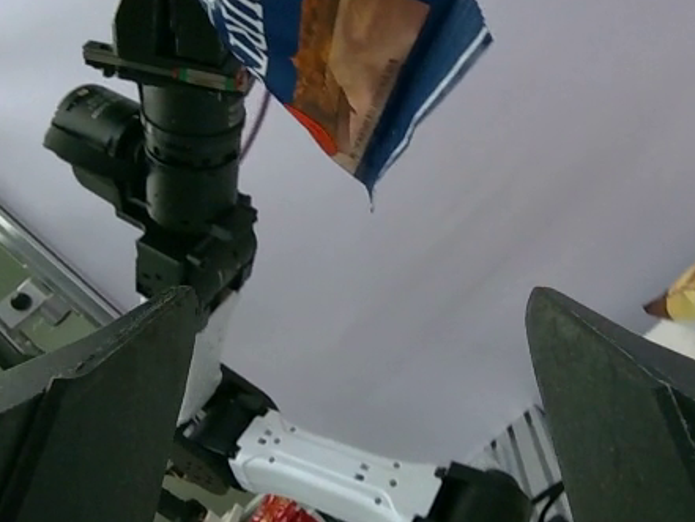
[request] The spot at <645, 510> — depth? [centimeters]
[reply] 8.8 centimeters
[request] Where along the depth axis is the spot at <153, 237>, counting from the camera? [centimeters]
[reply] 40.1 centimeters
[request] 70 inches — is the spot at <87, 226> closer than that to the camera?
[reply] Yes
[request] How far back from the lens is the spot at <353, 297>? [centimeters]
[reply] 79.0 centimeters
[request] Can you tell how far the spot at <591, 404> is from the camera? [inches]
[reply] 4.2 inches
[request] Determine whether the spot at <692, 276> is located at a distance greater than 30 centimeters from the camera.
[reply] Yes
